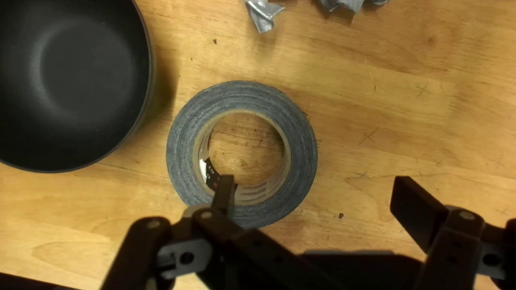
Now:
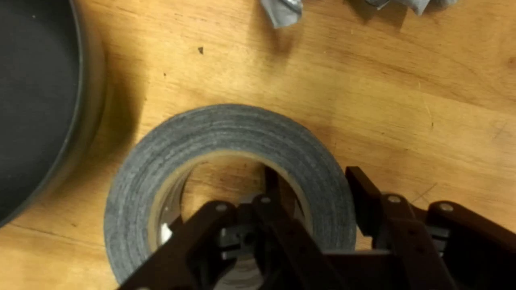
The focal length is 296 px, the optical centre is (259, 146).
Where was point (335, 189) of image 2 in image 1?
[301, 128]
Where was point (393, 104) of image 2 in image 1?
[347, 74]
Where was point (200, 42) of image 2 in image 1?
[214, 36]
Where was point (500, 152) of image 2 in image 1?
[422, 105]
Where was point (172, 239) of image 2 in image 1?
on the gripper
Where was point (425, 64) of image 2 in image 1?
[369, 45]
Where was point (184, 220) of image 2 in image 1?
[210, 157]
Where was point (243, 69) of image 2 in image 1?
[244, 53]
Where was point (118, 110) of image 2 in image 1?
[162, 85]
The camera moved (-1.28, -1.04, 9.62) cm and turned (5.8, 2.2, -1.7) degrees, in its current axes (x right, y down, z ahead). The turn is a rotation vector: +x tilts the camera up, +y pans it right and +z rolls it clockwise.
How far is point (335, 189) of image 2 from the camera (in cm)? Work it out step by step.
In image 1: (301, 128)
Lens distortion: small
Without the rotation = (301, 128) rotated by (-5.8, -2.2, 1.7) degrees = (289, 159)
Shift in x = 289 - 335 = -46 px
Pixels from centre = 289 - 259 = 30 px
Depth = (focal length * move right - pixels from centre * move ahead) / shift = (296 * (-1.28) - 30 * 9.62) / (-46) = (-378.88 - 288.6) / (-46) = -667.48 / (-46) = 14.5 cm
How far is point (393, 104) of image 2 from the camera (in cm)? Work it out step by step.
In image 1: (347, 74)
Lens distortion: small
Without the rotation = (347, 74) rotated by (-5.8, -2.2, 1.7) degrees = (335, 108)
Shift in x = 335 - 393 = -58 px
Pixels from centre = 335 - 259 = 76 px
Depth = (focal length * move right - pixels from centre * move ahead) / shift = (296 * (-1.28) - 76 * 9.62) / (-58) = (-378.88 - 731.12) / (-58) = -1110 / (-58) = 19.1 cm
